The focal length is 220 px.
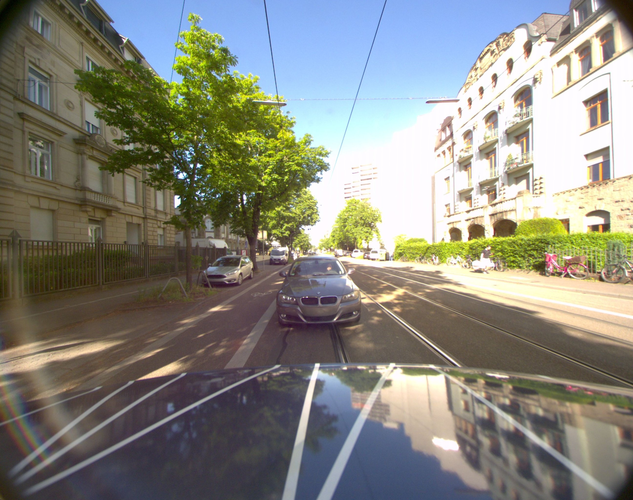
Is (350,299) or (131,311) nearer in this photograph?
(350,299)

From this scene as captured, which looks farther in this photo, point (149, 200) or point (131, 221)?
point (149, 200)

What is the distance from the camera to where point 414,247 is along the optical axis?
24.9 meters

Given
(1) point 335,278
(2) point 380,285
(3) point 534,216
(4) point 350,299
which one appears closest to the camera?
(4) point 350,299

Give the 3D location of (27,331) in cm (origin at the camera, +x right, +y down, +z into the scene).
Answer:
(-636, 174, 487)

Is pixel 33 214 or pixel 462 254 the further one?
pixel 462 254

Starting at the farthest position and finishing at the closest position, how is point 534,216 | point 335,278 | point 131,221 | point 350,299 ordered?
point 131,221
point 534,216
point 335,278
point 350,299

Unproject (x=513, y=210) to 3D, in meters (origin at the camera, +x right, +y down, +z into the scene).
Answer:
(14.99, -3.24, 17.01)

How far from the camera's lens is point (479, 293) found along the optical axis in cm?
822

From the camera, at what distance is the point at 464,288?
9289 mm

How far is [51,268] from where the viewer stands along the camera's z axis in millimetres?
8396

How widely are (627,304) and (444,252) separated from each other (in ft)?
43.4

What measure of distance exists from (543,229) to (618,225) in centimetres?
465

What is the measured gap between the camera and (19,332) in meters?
4.83

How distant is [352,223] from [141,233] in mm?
39743

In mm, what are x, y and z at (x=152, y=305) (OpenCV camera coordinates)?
(-5138, 1635, 6908)

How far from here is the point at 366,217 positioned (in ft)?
142

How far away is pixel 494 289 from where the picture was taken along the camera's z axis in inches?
353

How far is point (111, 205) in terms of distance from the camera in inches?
623

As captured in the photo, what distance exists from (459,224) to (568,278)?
14485mm

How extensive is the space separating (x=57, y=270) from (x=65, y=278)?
92cm

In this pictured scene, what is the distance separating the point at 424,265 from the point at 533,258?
10113 mm

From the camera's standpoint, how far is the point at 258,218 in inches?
642
